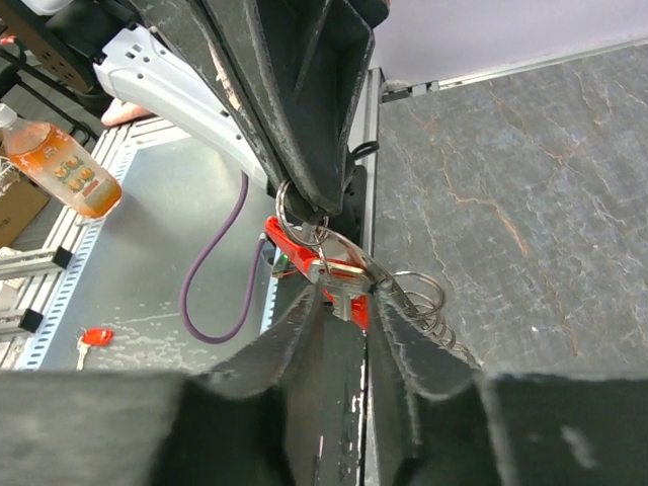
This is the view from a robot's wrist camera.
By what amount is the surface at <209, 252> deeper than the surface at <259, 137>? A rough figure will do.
By about 42 centimeters.
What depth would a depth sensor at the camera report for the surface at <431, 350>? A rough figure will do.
It's about 9 centimeters away.
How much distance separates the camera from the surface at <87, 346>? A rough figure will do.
Its depth is about 60 centimeters.
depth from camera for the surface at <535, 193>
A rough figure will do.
Close to 47 centimeters.
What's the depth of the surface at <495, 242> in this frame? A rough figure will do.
46 centimeters.
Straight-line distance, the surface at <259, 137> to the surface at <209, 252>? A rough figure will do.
Straight line: 44 centimeters.
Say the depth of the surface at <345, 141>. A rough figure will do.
Estimated at 15 centimeters.
